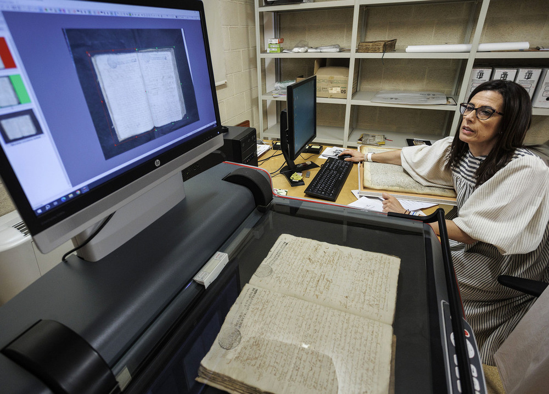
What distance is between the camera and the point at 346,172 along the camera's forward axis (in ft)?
5.13

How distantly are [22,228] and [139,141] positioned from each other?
0.87 meters

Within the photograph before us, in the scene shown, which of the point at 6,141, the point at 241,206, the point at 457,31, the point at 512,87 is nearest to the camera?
the point at 6,141

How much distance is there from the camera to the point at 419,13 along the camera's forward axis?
2299mm

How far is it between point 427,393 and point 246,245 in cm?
43

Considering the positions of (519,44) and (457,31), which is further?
(457,31)

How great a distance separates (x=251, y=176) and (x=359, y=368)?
1.69ft

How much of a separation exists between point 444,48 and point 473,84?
1.03 feet

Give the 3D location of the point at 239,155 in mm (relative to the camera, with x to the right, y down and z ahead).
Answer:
(-163, -196, 1390)

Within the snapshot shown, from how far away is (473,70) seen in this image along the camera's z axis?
6.58 ft

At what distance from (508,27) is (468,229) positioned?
202 centimetres

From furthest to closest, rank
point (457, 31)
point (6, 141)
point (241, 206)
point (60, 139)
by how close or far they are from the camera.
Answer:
point (457, 31), point (241, 206), point (60, 139), point (6, 141)

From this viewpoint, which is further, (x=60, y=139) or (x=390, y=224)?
(x=390, y=224)

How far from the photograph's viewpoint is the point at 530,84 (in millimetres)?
1941

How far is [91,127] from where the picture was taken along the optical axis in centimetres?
43

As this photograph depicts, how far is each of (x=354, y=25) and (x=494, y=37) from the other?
1.08 m

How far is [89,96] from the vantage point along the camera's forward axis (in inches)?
16.5

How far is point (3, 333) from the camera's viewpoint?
1.29 feet

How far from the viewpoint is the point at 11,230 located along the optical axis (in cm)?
101

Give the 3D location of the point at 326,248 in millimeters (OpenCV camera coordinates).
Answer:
(121, 121, 693)

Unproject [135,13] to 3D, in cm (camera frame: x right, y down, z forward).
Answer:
(-22, -29, 48)

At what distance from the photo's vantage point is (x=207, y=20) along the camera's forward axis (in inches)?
79.8
